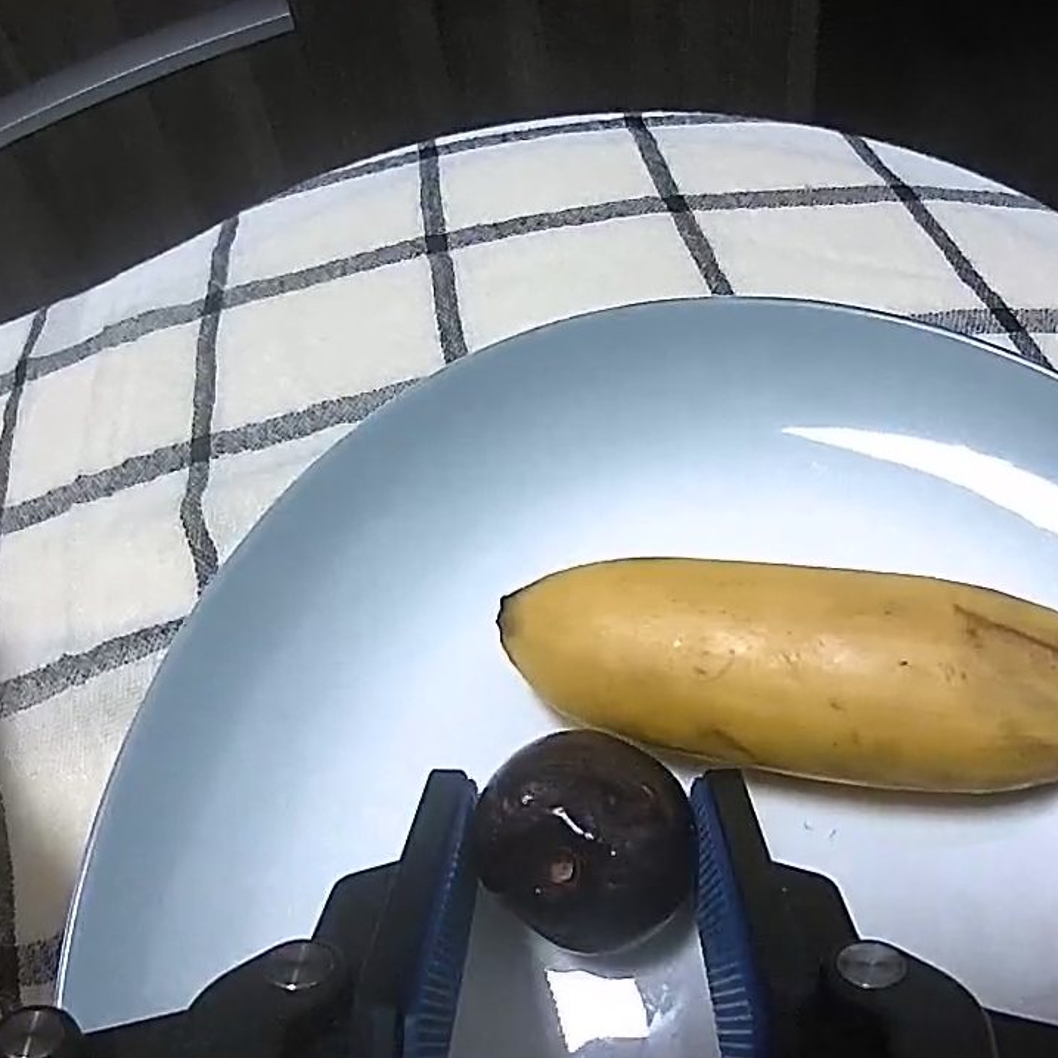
Input: 1 cm wide hole, the dark plum near (580, 832) pass or not
Output: no
Input: what depth is the dark plum near (580, 832) at
(in centimetres)
Output: 10.8
Input: How far is the banana near (875, 680) from me, looking through this camera? (in centimetres)
Output: 11.3
